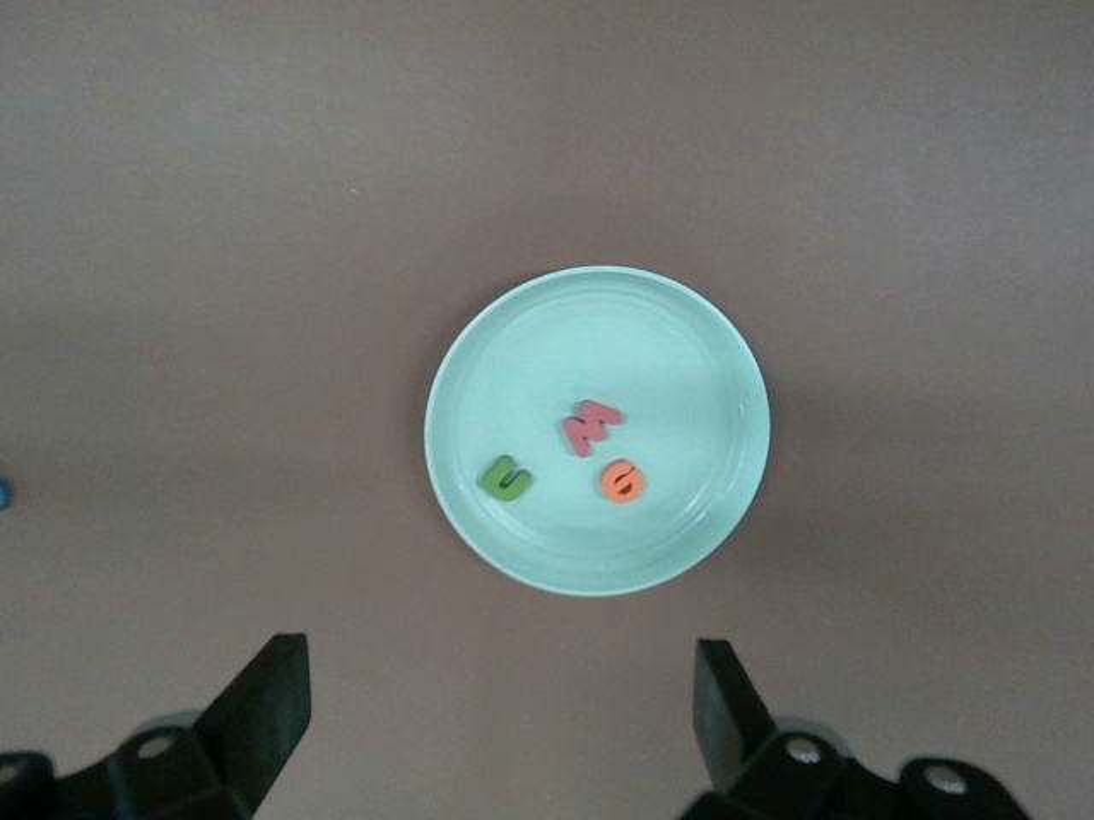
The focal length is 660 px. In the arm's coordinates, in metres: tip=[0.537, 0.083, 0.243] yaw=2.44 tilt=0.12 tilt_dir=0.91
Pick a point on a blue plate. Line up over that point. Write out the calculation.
Blue plate: at (628, 340)
Spot straight below the gripper: (527, 419)
Offset right in the image ≈ 0.059 m
Offset up in the image ≈ 0.048 m
Image right, in the arm's axes = (cos(yaw), sin(yaw)) = (cos(2.44), sin(2.44)) = (-0.764, 0.645)
Image up, in the arm's axes = (-sin(yaw), cos(yaw)) = (-0.645, -0.764)
Move = offset right × image right + offset up × image up = 0.059 × (-0.764, 0.645) + 0.048 × (-0.645, -0.764) = (-0.076, 0.001) m
Goal = tip + move = (0.537, 0.083) + (-0.076, 0.001) = (0.461, 0.084) m
Length of the move = √((-0.076)² + 0.001²) = 0.076 m
Lined up already (within 0.02 m)? 0.076 ≥ 0.02, so no
